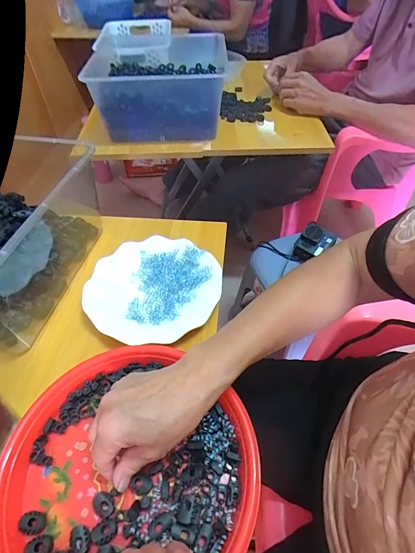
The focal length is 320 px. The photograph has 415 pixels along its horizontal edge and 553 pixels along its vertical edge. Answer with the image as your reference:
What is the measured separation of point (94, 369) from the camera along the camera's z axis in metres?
0.375

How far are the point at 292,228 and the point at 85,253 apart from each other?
72.8cm

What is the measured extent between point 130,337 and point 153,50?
80.9 centimetres

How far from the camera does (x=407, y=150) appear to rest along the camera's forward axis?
78.0 cm

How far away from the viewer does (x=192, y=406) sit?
0.891 feet

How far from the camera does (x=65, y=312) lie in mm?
450

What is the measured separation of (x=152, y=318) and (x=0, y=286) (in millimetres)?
206

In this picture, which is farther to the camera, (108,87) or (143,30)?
(143,30)

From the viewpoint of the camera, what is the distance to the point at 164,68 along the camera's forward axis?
2.811 feet

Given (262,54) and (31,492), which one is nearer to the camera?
(31,492)

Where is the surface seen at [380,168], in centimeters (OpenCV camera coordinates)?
(46.5, -29.2, 86.9)

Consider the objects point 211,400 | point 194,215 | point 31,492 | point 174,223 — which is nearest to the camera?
point 211,400

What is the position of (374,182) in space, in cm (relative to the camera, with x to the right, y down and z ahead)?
(48.0, -27.1, 92.6)

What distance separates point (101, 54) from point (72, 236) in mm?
585

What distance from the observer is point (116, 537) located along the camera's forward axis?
0.934ft

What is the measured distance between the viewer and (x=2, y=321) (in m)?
0.414

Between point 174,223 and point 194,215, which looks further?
point 194,215

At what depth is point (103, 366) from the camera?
37.7 cm

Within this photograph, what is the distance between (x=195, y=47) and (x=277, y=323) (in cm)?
82.5

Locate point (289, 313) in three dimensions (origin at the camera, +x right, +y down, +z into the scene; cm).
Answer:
(8.0, 3.6, 31.6)

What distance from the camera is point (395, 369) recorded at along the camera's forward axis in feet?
1.161

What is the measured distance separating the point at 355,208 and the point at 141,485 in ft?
3.964

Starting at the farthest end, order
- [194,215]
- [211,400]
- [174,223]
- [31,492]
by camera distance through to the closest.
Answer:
[194,215], [174,223], [31,492], [211,400]
